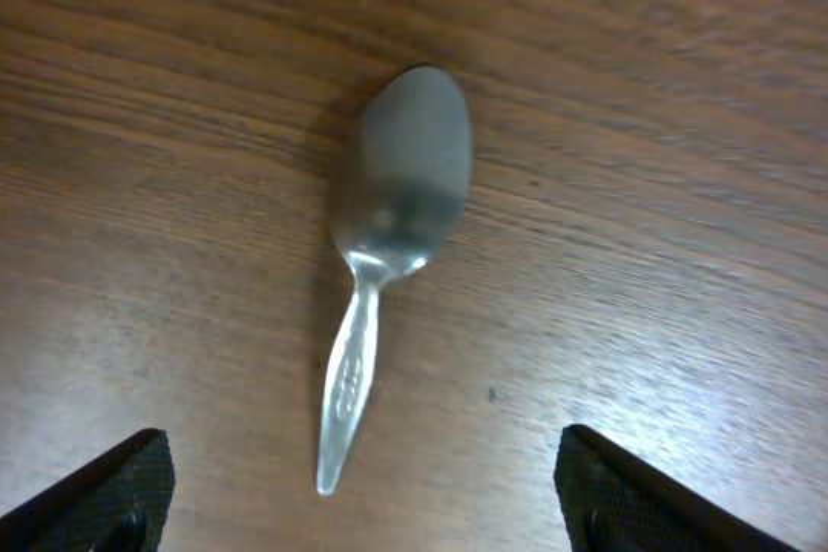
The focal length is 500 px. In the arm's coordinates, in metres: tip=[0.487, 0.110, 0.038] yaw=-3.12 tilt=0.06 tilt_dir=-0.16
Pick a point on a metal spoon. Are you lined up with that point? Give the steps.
Metal spoon: pixel (402, 198)
Spot straight below the gripper: (372, 353)
Offset right in the picture: about 0.006 m
Offset up in the picture: about 0.042 m
Picture right, in the arm's axes = (cos(yaw), sin(yaw)) = (cos(-3.12), sin(-3.12)) = (-1.000, -0.022)
Picture up, in the arm's axes = (-sin(yaw), cos(yaw)) = (0.022, -1.000)
Move = offset right * picture right + offset up * picture up = 0.006 * (-1.000, -0.022) + 0.042 * (0.022, -1.000) = (-0.005, -0.042) m
Target = tip + move = (0.487, 0.110) + (-0.005, -0.042) = (0.482, 0.068) m
Length of the move = sqrt((-0.005)^2 + (-0.042)^2) = 0.042 m
Lined up (within 0.02 m)? 0.042 >= 0.02, so no
